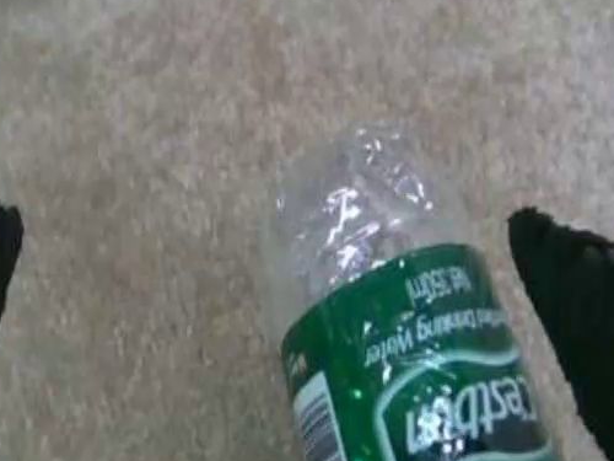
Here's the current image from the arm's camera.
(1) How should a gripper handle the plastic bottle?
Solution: Grip it gently around its sides so the thin plastic isn't crushed.
(2) Please report the distance between the lens and the green label located at <426, 427>. Tell me briefly.
Solution: The green label located at <426, 427> sits about 13 cm away.
(3) In the actual world, the spot at <97, 435> is how far from the green label located at <426, 427>? Tell me briefly.
Solution: It's about 11 cm.
(4) What is the depth value of the spot at <97, 435>? Tell me briefly.
Solution: It's about 19 cm away.
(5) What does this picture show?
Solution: It shows a clear plastic water bottle with a green label lying on a speckled beige surface between two dark gripper fingers.
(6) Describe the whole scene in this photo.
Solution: A clear plastic bottle with a green label and white lettering lies on a speckled, beige-brown surface. Its see-through end catches bright reflections, and part of a barcode shows on the label. Dark gripper fingers are visible at the left and right edges of the view.
